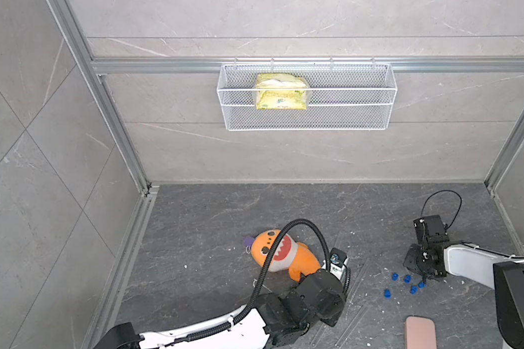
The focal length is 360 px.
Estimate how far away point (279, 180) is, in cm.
127.0
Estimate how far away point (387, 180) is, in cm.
126.4
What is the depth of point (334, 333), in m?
0.907
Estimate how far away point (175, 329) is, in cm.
49.4
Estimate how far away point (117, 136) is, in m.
1.080
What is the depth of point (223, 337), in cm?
50.8
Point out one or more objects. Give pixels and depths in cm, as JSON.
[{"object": "white wire basket", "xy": [287, 96], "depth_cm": 87.5}, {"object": "yellow packet in basket", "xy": [290, 95], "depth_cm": 88.0}]
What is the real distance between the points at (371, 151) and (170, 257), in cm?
69.8
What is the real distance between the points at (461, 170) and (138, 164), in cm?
107.5
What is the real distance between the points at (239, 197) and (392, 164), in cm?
51.9
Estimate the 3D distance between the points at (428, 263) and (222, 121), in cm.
61.0
